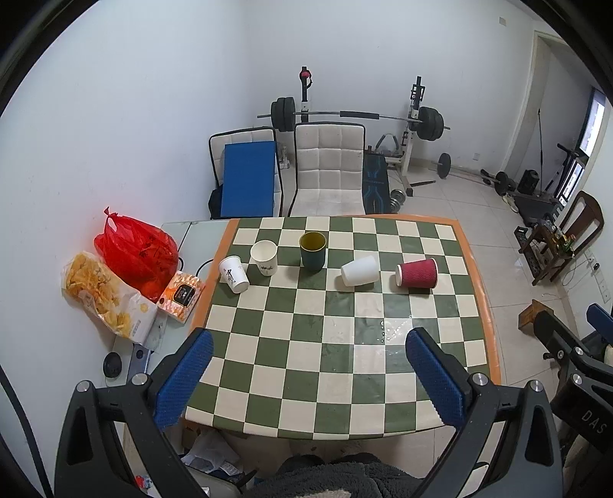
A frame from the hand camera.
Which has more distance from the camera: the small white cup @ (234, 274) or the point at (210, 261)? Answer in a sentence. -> Of the two, the point at (210, 261) and the small white cup @ (234, 274), the farther is the point at (210, 261).
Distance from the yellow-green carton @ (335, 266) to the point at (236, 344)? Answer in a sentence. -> I'd need a view that shows the yellow-green carton, and this one doesn't.
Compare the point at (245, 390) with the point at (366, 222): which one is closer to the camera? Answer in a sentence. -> Out of the point at (245, 390) and the point at (366, 222), closest to the camera is the point at (245, 390).
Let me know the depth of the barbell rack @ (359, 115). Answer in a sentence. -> Along the camera's viewing axis, the barbell rack @ (359, 115) is 1694 millimeters out.
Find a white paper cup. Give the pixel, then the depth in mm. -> (264, 258), 621 millimeters
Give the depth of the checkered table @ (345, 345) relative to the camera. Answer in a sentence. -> From the viewpoint of this photo, the checkered table @ (345, 345) is 553 millimeters away.
